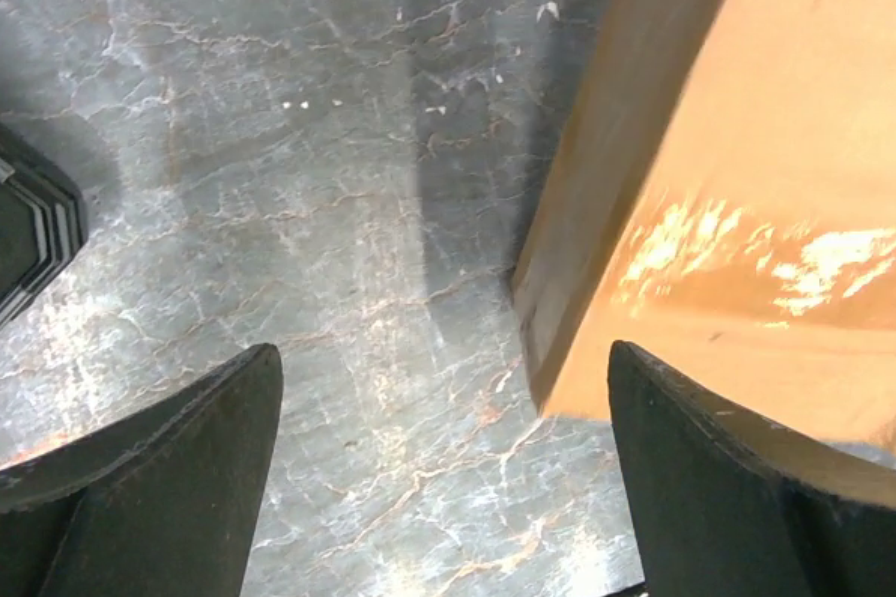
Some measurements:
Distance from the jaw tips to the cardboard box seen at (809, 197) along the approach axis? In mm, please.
66 millimetres
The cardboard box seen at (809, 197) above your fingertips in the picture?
yes
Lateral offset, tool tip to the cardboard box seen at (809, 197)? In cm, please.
11.5 centimetres right
